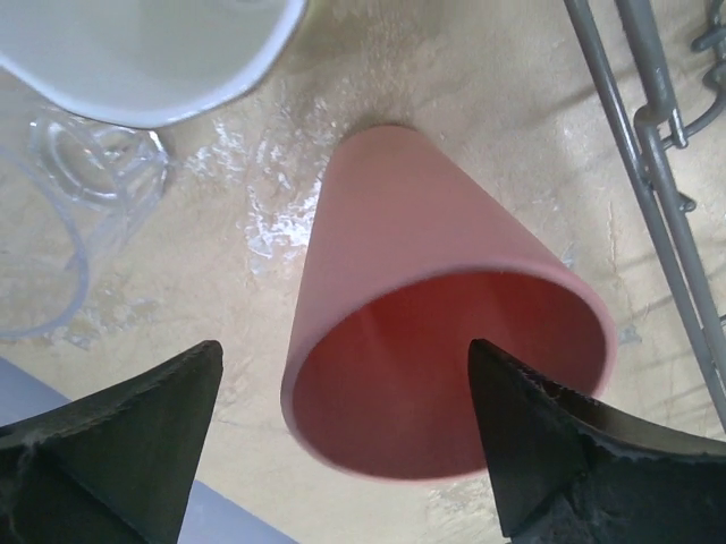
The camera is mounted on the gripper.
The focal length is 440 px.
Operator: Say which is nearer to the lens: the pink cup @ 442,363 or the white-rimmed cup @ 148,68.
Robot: The white-rimmed cup.
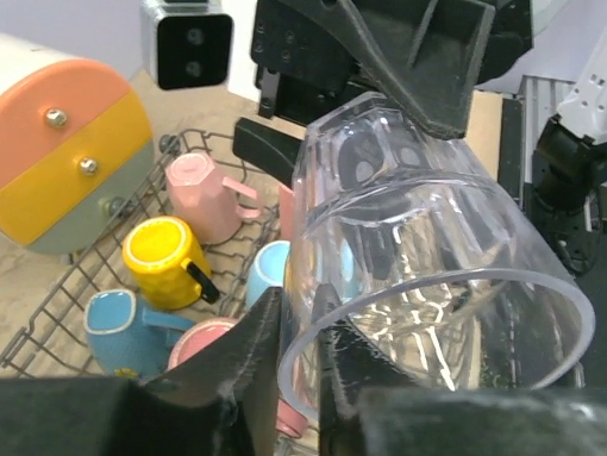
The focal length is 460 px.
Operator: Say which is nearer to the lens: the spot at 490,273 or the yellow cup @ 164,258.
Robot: The spot at 490,273.
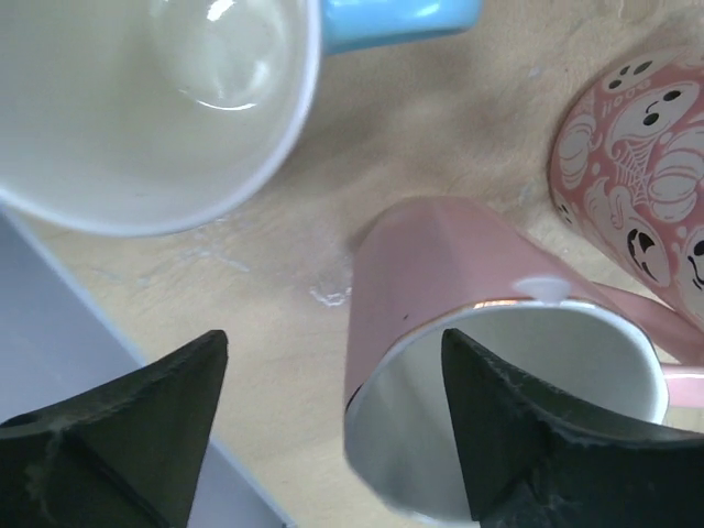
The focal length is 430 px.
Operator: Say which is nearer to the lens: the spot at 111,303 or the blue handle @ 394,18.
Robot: The blue handle @ 394,18.
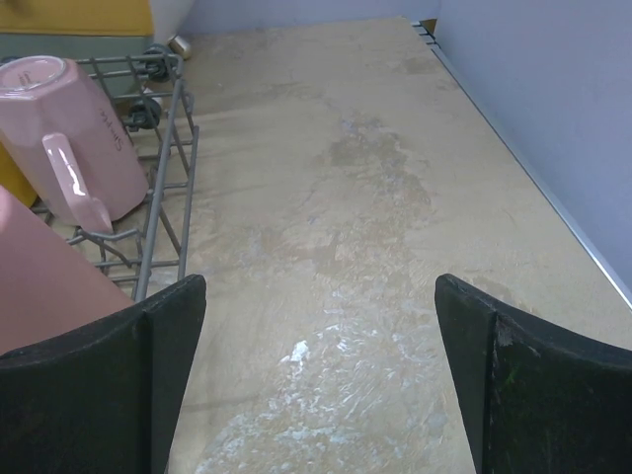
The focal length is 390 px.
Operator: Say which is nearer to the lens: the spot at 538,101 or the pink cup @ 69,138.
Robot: The pink cup @ 69,138.
